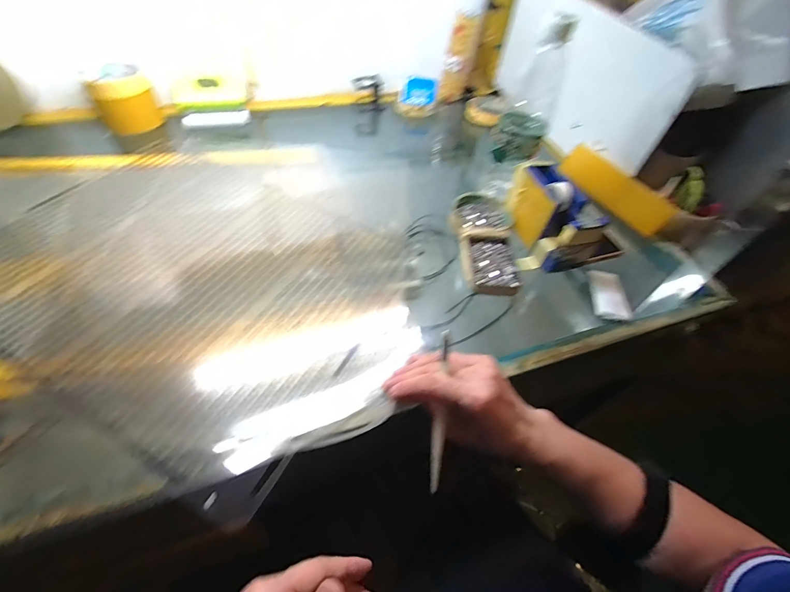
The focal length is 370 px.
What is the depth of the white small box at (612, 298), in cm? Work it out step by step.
Endpoints: (609, 272), (609, 320)
True size ≈ 5.9 cm
Apparent size = 320 - 272 = 48 px
Depth = focal length · true size / apparent size = 370 · 5.9 / 48 = 45.5 cm
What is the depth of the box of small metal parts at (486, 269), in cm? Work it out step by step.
Endpoints: (461, 266), (517, 266)
True size ≈ 6.9 cm
Apparent size = 517 - 461 = 56 px
Depth = focal length · true size / apparent size = 370 · 6.9 / 56 = 45.6 cm
